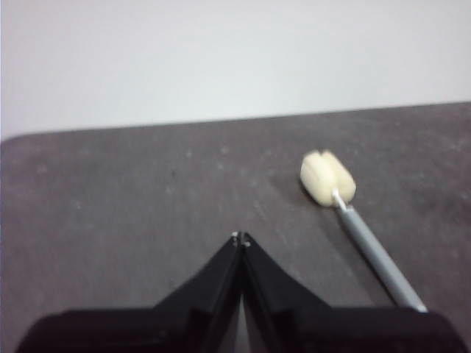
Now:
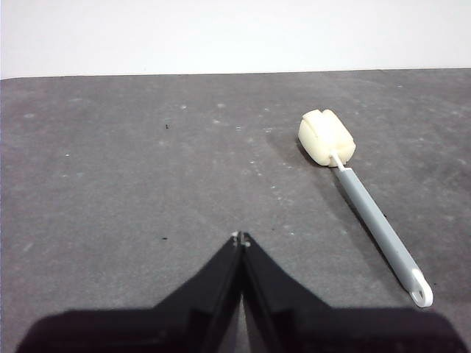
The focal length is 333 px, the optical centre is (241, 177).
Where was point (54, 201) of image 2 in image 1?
[66, 253]
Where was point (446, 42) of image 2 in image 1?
[438, 79]
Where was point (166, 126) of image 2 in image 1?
[172, 174]
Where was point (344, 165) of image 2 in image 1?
[347, 205]
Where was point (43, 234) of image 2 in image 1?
[55, 288]
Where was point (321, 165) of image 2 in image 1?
[324, 206]
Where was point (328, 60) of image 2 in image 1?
[326, 102]
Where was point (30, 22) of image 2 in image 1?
[44, 82]
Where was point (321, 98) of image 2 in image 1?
[321, 139]
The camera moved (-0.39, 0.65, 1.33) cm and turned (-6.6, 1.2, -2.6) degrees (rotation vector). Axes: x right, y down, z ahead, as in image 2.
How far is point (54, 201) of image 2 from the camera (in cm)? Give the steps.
Match in image 1: (66, 253)
Lens distortion: small
With the camera's turn undone = (66, 253) rotated by (6.6, -1.2, 2.6) degrees = (58, 206)
Parallax in y = 206 - 201 = 5 px, too small to triangulate
Depth by eye ≈ 34.2 cm
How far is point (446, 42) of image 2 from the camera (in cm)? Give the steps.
Match in image 1: (438, 79)
Lens distortion: small
With the camera's turn undone = (438, 79) rotated by (6.6, -1.2, 2.6) degrees = (442, 47)
Parallax in y = 47 - 42 = 5 px, too small to triangulate
Depth by eye ≈ 80.0 cm
